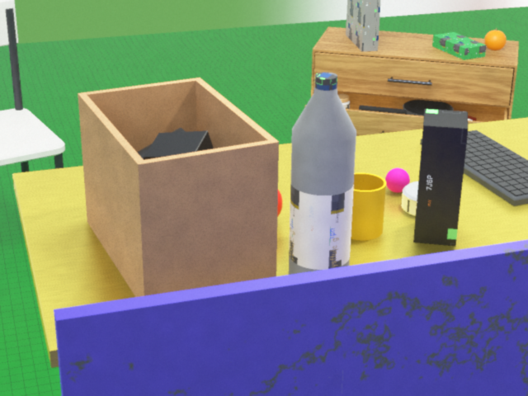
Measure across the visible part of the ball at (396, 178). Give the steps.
True span ~ 3.7 cm
Endpoints: (389, 171), (404, 186)
Span in the image = sqrt((404 - 389)**2 + (186 - 171)**2) = 21 px
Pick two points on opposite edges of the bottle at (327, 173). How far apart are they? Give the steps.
True span ~ 8.5 cm
Endpoints: (291, 173), (353, 174)
Span in the image = sqrt((353 - 291)**2 + (174 - 173)**2) = 62 px
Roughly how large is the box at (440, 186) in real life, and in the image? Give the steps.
True span ~ 20.8 cm
Endpoints: (435, 243), (447, 110)
Span in the image = sqrt((447 - 435)**2 + (243 - 110)**2) = 134 px
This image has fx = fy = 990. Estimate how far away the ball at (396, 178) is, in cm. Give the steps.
Distance = focal length * true span / span in the image = 990 * 3.7 / 21 = 174.4 cm
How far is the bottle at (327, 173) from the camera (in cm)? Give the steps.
Distance = focal length * true span / span in the image = 990 * 8.5 / 62 = 135.7 cm
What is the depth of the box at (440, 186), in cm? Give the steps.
Distance = focal length * true span / span in the image = 990 * 20.8 / 134 = 153.7 cm
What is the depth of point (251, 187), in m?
1.358
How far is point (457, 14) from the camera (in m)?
6.539
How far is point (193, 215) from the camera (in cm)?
133.8
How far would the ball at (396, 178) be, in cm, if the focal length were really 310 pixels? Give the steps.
Distance = focal length * true span / span in the image = 310 * 3.7 / 21 = 54.6 cm
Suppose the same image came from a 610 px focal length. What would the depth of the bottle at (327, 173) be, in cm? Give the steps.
Distance = focal length * true span / span in the image = 610 * 8.5 / 62 = 83.6 cm
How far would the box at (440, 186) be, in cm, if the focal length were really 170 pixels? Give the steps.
Distance = focal length * true span / span in the image = 170 * 20.8 / 134 = 26.4 cm
